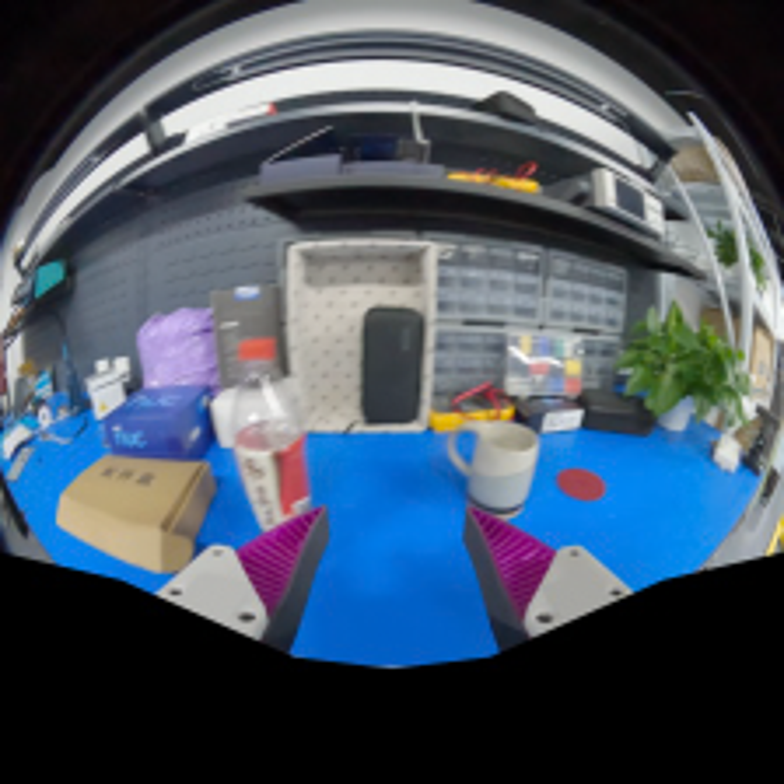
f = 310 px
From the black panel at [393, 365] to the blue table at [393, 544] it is 0.310 metres.
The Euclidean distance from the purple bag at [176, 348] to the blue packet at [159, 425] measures 0.216 metres.
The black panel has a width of 0.105 metres.
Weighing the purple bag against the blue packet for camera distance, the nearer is the blue packet.
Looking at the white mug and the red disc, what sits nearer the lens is the white mug.
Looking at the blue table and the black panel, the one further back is the black panel.
